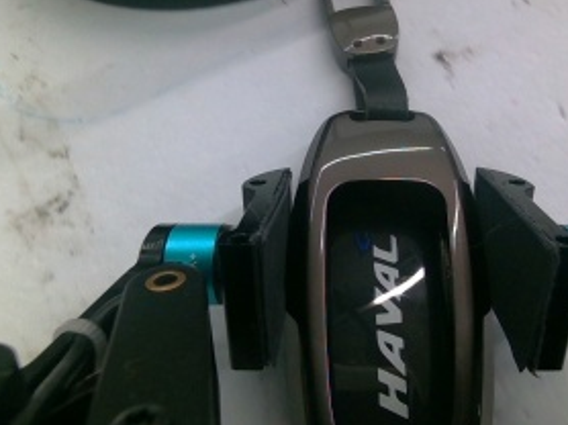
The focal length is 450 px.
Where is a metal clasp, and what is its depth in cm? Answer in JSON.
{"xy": [366, 31], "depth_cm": 12.9}
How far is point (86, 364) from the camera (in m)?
0.061
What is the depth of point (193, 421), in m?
0.044
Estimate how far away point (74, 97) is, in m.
0.131
